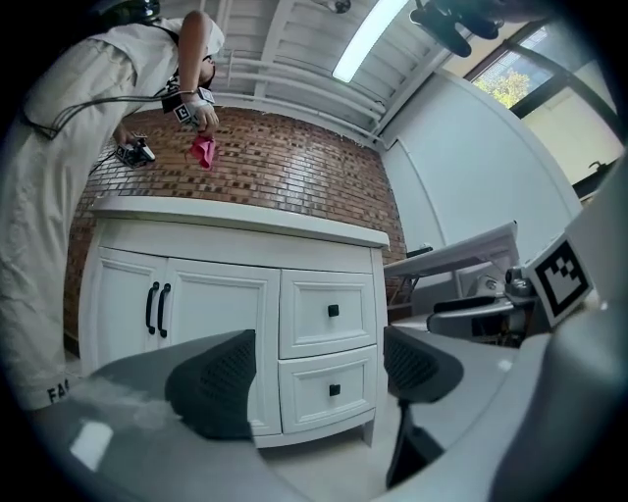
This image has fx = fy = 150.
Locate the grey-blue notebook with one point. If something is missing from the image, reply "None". None
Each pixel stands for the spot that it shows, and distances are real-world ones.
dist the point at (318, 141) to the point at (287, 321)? Just about 157.3 centimetres.
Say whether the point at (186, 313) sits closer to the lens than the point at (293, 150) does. yes
